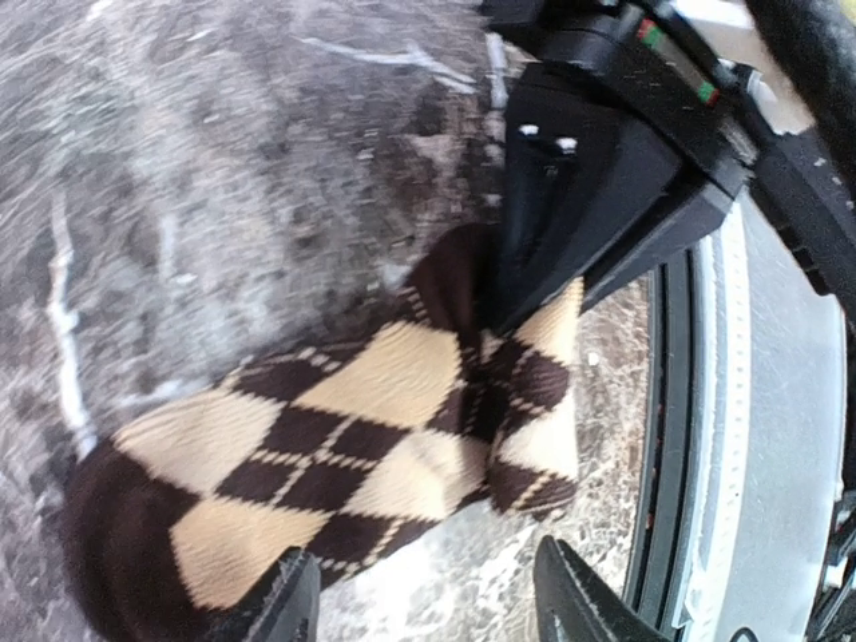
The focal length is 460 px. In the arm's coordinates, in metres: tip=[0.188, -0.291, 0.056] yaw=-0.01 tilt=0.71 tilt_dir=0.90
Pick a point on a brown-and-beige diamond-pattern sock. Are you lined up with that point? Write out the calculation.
Brown-and-beige diamond-pattern sock: at (335, 451)
Going straight down, the gripper lands at: (365, 521)
Gap right in the picture ≈ -0.008 m
Gap up in the picture ≈ 0.023 m
Picture right, in the arm's axes = (cos(yaw), sin(yaw)) = (cos(-0.01), sin(-0.01)) = (1.000, -0.010)
Picture up, in the arm's axes = (-sin(yaw), cos(yaw)) = (0.010, 1.000)
Move = gap right × picture right + gap up × picture up = -0.008 × (1.000, -0.010) + 0.023 × (0.010, 1.000) = (-0.008, 0.023) m
New position = tip + move = (0.188, -0.291) + (-0.008, 0.023) = (0.180, -0.268) m
Length of the move = √((-0.008)² + 0.023²) = 0.024 m
Lined up (within 0.02 m)? 0.024 ≥ 0.02, so no
